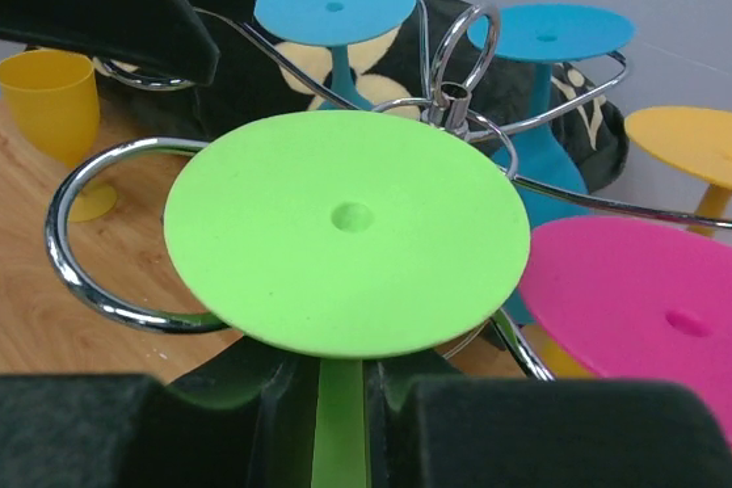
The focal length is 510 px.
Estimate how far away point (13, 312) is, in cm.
47.2
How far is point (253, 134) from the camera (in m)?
0.123
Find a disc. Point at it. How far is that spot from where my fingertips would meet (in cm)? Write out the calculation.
Where the fingertips would meet: at (342, 289), depth ~ 14.9 cm
Disc: at (344, 235), depth ~ 10.1 cm
Ahead = object depth - fingertip depth = 10.1 - 14.9 = -4.8 cm
Right of the fingertips ~ 0.2 cm
Down from the fingertips ~ -1.7 cm
Distance = sqrt(ahead**2 + right**2 + down**2) = sqrt((-4.8)**2 + 0.2**2 + (-1.7)**2) = 5.1 cm
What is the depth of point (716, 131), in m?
0.181
